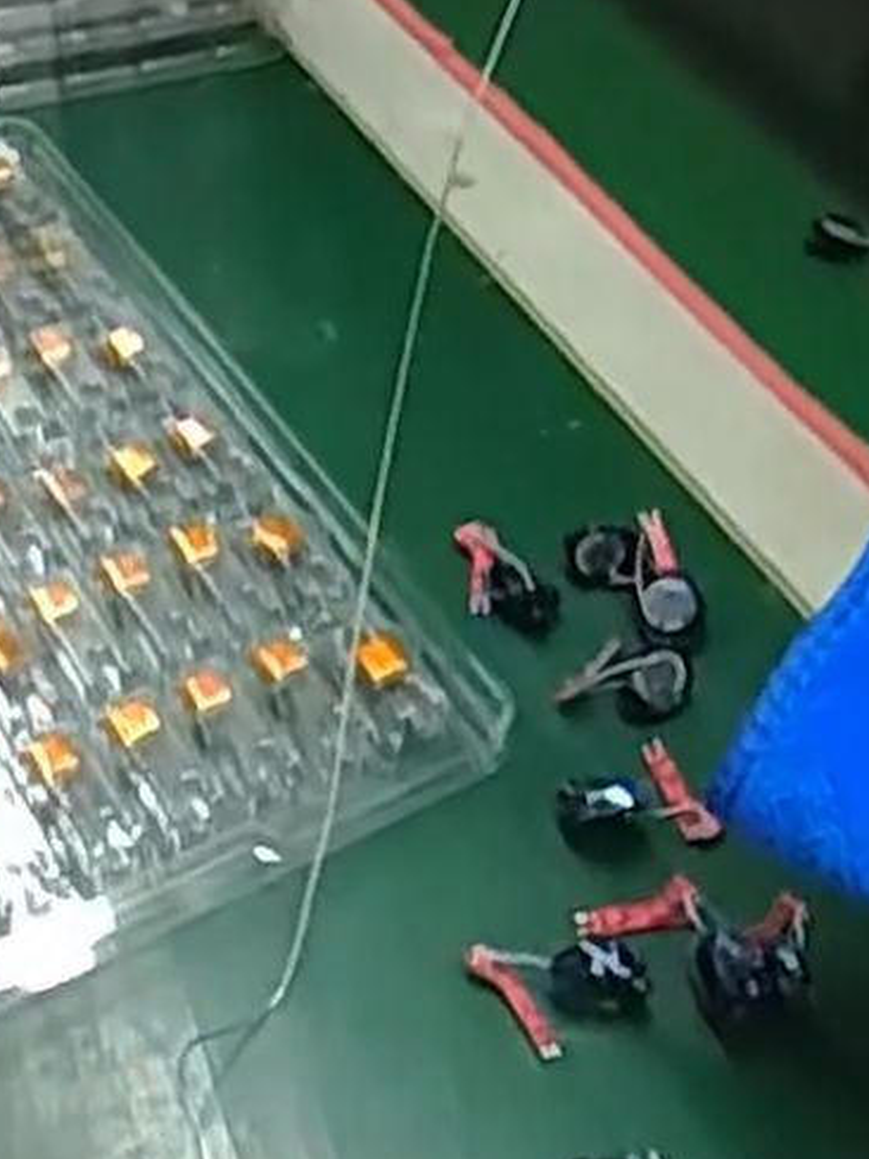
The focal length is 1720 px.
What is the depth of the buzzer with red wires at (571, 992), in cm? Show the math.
Opposite edges: (466, 973), (647, 973)
True size ≈ 3.5 cm
Apparent size = 647 − 466 = 181 px
Distance from the camera = focal length × true size / apparent size = 1720 × 3.5 / 181 = 33.3 cm
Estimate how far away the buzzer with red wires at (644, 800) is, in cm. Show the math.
Opposite edges: (572, 848), (692, 787)
True size ≈ 2.8 cm
Apparent size = √((692 − 572)² + (848 − 787)²) = 135 px
Distance from the camera = focal length × true size / apparent size = 1720 × 2.8 / 135 = 35.7 cm
